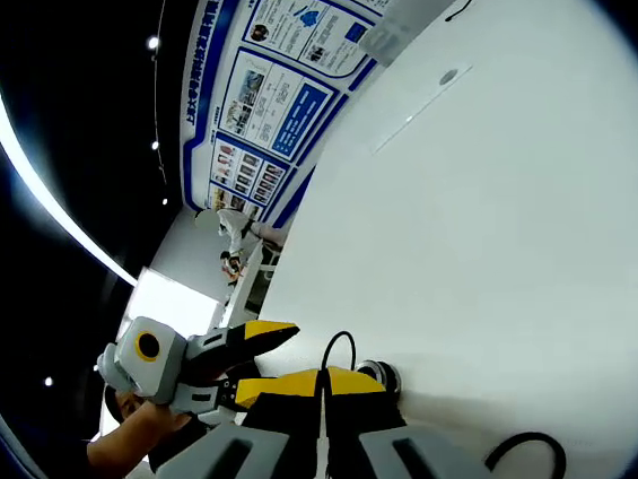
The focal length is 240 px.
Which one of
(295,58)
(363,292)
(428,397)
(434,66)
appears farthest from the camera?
(295,58)

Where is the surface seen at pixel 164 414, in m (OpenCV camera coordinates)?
(-0.158, 0.171, 0.152)

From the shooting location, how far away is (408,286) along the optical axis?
0.599 feet

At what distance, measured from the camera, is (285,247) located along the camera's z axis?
2.618 feet

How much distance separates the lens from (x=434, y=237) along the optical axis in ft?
0.590

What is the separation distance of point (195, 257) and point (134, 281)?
4.027 ft

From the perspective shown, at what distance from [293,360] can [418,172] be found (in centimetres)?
30.3

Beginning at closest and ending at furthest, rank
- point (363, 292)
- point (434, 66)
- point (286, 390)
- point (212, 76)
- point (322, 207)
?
1. point (286, 390)
2. point (363, 292)
3. point (434, 66)
4. point (322, 207)
5. point (212, 76)

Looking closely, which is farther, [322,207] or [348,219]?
[322,207]

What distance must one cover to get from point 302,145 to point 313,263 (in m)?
2.360

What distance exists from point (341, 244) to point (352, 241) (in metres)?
0.034

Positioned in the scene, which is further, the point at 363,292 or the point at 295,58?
the point at 295,58

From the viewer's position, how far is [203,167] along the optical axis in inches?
121.71

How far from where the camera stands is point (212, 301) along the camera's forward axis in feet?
12.104

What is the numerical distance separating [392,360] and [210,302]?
4.116 metres

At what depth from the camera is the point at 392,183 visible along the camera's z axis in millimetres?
295

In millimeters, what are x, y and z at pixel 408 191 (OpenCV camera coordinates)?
(99, -54, 249)

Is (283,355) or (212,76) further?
(212,76)

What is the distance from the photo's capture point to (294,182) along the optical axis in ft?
10.023

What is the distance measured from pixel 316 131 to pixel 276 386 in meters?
2.546

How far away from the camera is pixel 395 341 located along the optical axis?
164 millimetres

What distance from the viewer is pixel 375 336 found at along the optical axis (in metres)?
0.189

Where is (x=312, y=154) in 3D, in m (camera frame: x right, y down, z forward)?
(-0.079, -0.974, 2.601)
